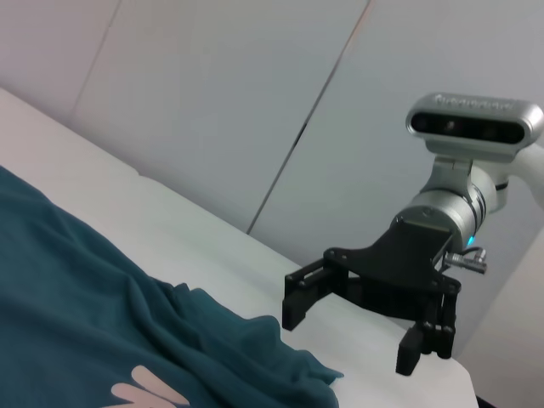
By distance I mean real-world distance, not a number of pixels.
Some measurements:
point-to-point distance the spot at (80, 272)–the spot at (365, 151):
20 inches
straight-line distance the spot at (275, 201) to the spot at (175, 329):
18 inches
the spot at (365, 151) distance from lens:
32 inches
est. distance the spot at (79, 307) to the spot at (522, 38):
27 inches
